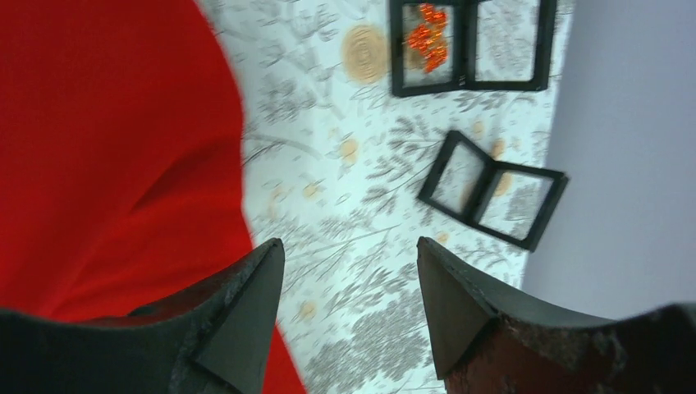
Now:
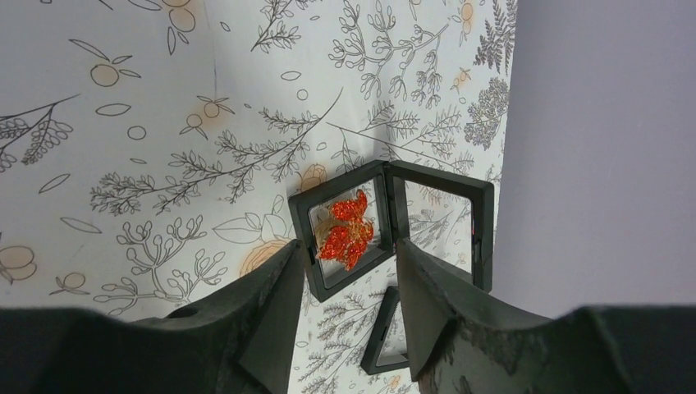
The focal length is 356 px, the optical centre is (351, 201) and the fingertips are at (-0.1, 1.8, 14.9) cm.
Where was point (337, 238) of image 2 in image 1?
[422, 33]
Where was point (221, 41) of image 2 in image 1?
out of view
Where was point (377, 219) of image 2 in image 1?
[451, 46]
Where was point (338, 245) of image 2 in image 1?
[422, 38]
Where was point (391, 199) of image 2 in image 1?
[466, 29]
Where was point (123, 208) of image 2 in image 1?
out of view
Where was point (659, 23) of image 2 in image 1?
out of view
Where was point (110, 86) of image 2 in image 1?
out of view
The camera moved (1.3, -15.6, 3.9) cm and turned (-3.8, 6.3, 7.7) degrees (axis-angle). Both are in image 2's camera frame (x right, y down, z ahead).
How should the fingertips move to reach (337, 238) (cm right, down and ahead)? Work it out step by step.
Match in image 1: (422, 33)
Lens distortion: small
Corrected for the turn = (422, 33) rotated by (3.8, -6.3, -7.7) degrees = (359, 0)
Disparity in y = 0 - 238 = -238 px
Pixels from centre = 0 - 201 = -201 px
Depth = (focal length * move down - pixels from centre * move ahead) / disparity = (356 * (-15.6) - (-201) * 3.9) / (-238) = (-5553.6 - (-783.9)) / (-238) = -4769.7 / (-238) = 20.0 cm
Right of the camera = (x - centre x) * depth / focal length = (337 - 351) * 20.0 / 356 = -0.8 cm
Down from the camera = (y - centre y) * depth / focal length = (238 - 201) * 20.0 / 356 = 2.1 cm
Offset = (right, down, depth) - fingertips = (-0.8, 2.1, 20.0) - (-0.1, 1.8, 14.9) = (-0.7, 0.3, 5.1) cm
Between the fingers? no
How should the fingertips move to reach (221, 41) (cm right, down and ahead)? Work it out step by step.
Match in image 1: out of view, so can't triangulate
Depth ≈ 15.1 cm
Right of the camera = (x - centre x) * depth / focal length = (221 - 351) * 15.1 / 356 = -5.5 cm
Down from the camera = (y - centre y) * depth / focal length = (41 - 201) * 15.1 / 356 = -6.8 cm
Offset = (right, down, depth) - fingertips = (-5.5, -6.8, 15.1) - (-0.1, 1.8, 14.9) = (-5.4, -8.6, 0.2) cm
Between the fingers? no
